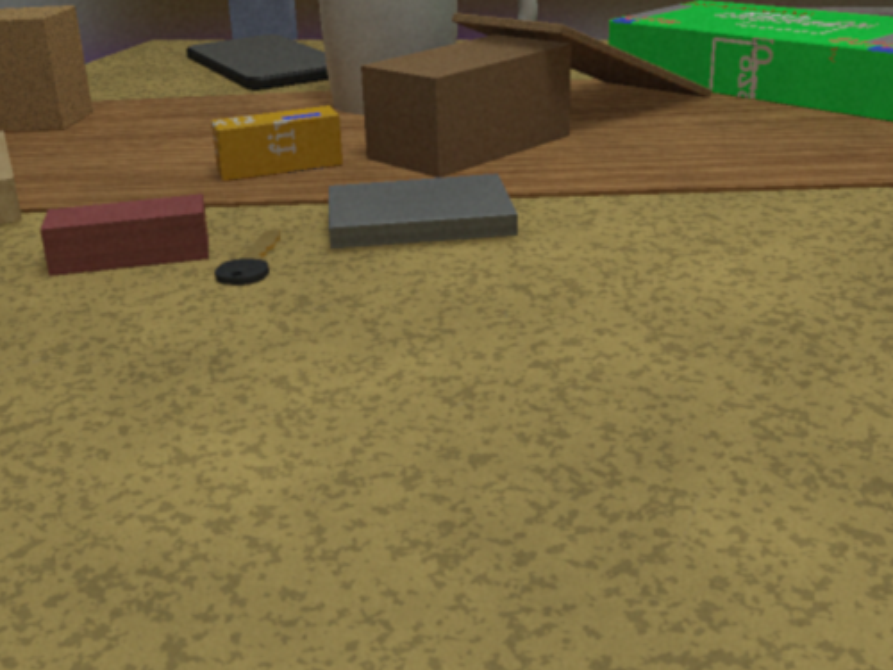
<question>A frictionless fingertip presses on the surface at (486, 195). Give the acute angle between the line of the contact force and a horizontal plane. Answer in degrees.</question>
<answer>90</answer>
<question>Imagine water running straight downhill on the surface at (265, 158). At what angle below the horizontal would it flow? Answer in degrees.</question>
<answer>90</answer>
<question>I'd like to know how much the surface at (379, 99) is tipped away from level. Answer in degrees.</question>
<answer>90</answer>
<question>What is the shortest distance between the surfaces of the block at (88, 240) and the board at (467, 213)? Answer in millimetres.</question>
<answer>45</answer>
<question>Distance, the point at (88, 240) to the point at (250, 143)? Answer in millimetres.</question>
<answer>113</answer>
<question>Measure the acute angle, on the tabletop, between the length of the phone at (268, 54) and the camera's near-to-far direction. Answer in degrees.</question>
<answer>27</answer>
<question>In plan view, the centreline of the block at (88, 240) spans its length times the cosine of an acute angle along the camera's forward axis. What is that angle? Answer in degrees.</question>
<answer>79</answer>
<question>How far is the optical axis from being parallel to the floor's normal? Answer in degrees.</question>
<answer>65</answer>
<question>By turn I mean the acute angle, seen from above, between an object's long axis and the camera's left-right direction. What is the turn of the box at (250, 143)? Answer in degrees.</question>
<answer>18</answer>
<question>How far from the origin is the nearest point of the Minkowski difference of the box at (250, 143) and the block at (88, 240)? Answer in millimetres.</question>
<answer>69</answer>
